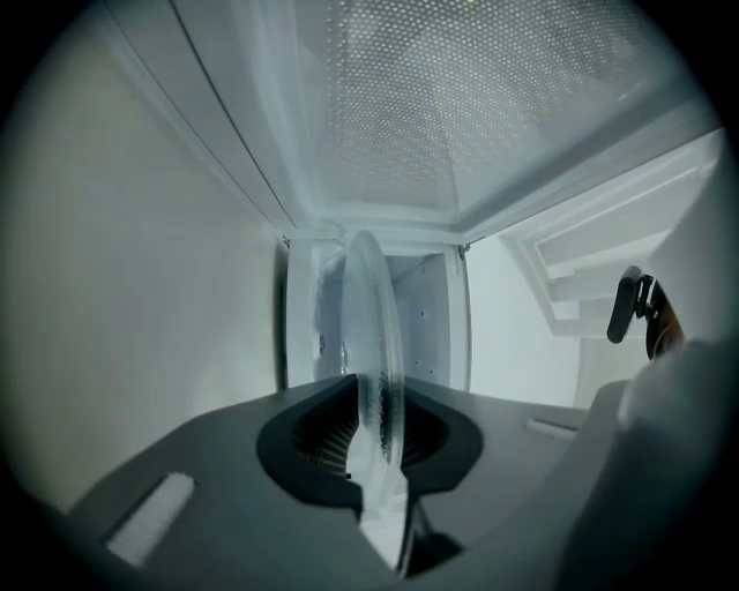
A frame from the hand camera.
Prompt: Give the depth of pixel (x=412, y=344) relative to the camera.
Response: 0.375 m

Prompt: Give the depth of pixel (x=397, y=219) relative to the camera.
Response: 0.162 m

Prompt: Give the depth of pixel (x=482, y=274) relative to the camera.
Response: 0.652 m

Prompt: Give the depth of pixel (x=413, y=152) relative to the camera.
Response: 0.089 m

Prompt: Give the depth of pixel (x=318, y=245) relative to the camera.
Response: 0.195 m

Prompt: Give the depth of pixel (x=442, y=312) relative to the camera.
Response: 0.223 m

